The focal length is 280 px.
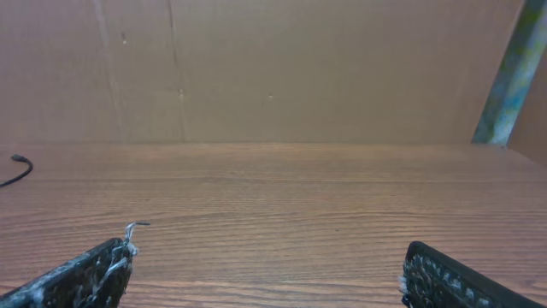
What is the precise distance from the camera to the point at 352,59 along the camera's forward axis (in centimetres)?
56.7

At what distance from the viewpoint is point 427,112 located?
2.009 feet

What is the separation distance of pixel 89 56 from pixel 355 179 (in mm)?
579

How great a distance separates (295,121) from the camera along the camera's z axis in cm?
62.0

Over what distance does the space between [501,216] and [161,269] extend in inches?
18.42

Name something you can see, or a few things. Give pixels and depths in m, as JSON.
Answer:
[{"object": "brown cardboard wall", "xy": [273, 69], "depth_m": 0.574}]

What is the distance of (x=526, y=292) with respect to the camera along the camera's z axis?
289 mm

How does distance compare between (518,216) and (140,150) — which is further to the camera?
(140,150)

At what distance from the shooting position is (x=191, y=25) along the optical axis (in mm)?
540

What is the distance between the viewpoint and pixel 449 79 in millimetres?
582

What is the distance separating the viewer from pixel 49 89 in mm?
588

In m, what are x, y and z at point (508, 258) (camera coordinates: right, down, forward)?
(0.283, 0.127, 0.328)

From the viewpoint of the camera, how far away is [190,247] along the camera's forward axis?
0.34 meters

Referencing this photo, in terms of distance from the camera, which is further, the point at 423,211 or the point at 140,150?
the point at 140,150

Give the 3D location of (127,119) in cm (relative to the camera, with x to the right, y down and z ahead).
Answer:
(-32.0, -7.4, 61.6)

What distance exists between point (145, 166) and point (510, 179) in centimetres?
67.3

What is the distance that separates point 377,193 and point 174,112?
1.459ft
